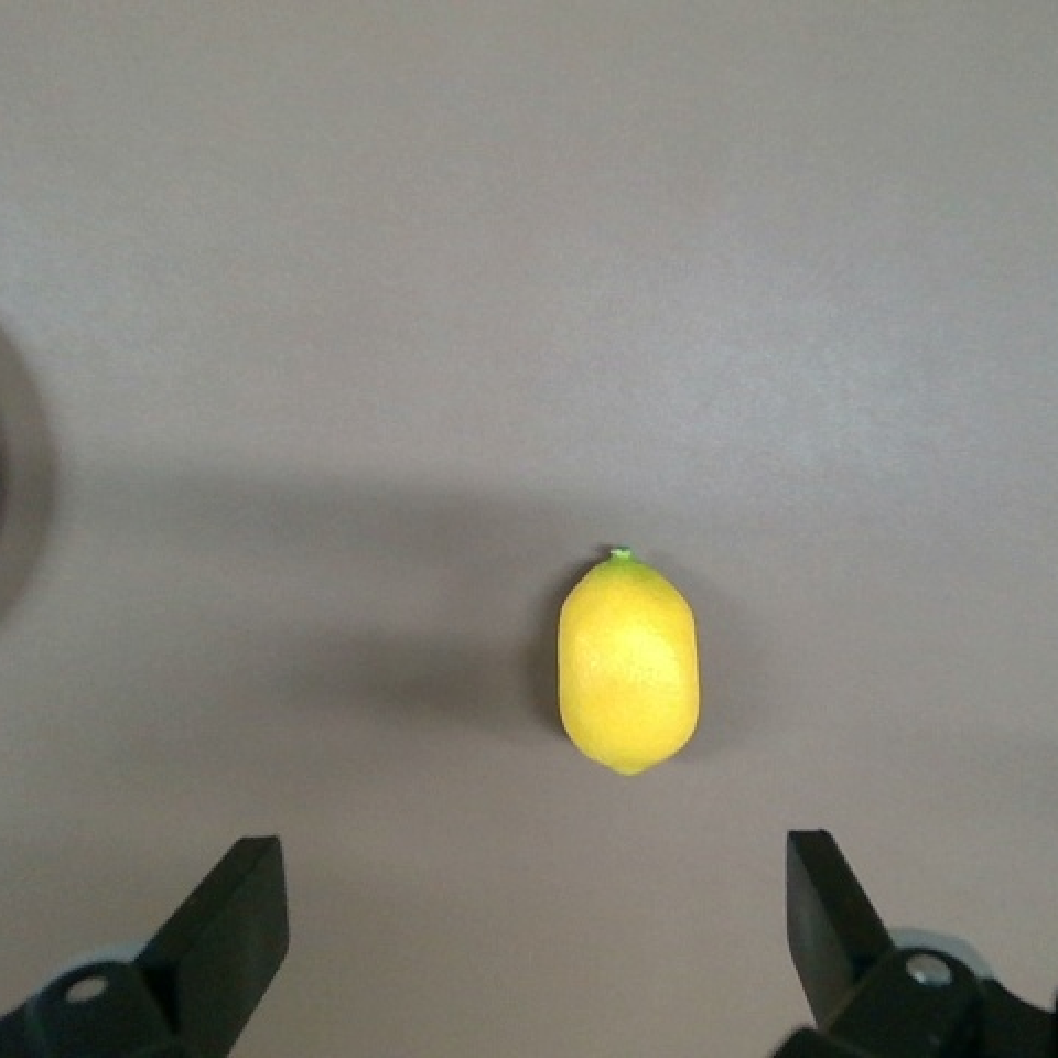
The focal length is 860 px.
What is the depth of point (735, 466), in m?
0.376
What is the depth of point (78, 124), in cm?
36.6
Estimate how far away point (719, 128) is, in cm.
36.1
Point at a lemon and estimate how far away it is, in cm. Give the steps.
Position in the image: (629, 664)
Endpoints: (629, 549), (629, 774)
Apparent span = 774 - 549 = 225 px
Real span ≈ 9.5 cm
Depth = focal length · real span / apparent span = 860 · 9.5 / 225 = 36.3 cm
